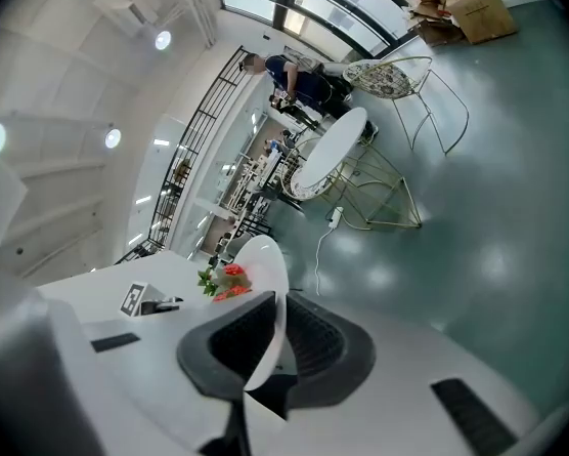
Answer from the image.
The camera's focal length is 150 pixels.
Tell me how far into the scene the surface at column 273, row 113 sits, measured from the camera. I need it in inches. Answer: About 196.8 inches.
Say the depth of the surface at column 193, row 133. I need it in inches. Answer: 162.8 inches.
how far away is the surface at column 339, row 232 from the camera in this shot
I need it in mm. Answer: Roughly 1370 millimetres from the viewpoint.
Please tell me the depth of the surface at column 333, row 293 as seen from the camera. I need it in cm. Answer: Close to 110.4 centimetres.
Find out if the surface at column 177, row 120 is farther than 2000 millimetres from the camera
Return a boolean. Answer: True
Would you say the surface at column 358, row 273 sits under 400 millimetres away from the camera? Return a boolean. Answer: False
